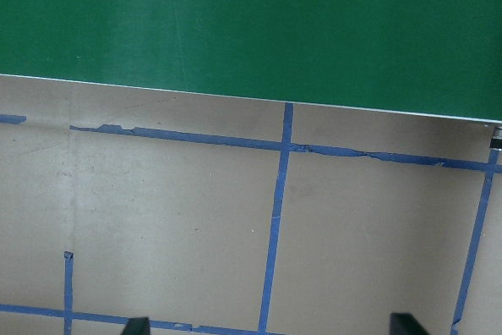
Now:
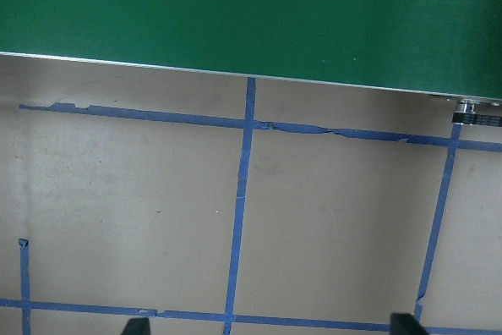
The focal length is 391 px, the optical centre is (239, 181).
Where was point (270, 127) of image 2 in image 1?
[306, 149]
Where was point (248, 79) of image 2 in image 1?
[286, 104]
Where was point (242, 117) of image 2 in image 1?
[280, 139]
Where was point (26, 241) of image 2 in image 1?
[71, 254]
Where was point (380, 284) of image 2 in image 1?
[415, 308]
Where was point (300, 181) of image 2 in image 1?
[335, 203]
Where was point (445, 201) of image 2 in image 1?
[482, 226]
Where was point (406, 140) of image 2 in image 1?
[443, 164]
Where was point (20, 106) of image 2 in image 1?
[70, 127]
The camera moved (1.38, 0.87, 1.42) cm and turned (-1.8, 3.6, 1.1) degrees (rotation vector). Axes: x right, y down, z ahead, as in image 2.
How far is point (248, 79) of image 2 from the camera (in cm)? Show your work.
Same point in image 1: (286, 104)
Lens distortion: small
Without the rotation = (286, 104) rotated by (1.8, -3.6, -1.1) degrees = (260, 91)
Disparity in x = 260 - 248 = 12 px
Pixels from centre = 260 - 239 = 21 px
Depth = (focal length * move right - pixels from centre * move ahead) / disparity = (391 * 1.38 - 21 * 1.42) / 12 = (539.58 - 29.82) / 12 = 509.76 / 12 = 42.5 cm
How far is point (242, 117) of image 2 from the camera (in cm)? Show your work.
Same point in image 1: (280, 139)
Lens distortion: small
Without the rotation = (280, 139) rotated by (1.8, -3.6, -1.1) degrees = (254, 126)
Disparity in x = 254 - 242 = 12 px
Pixels from centre = 254 - 239 = 15 px
Depth = (focal length * move right - pixels from centre * move ahead) / disparity = (391 * 1.38 - 15 * 1.42) / 12 = (539.58 - 21.3) / 12 = 518.28 / 12 = 43.2 cm
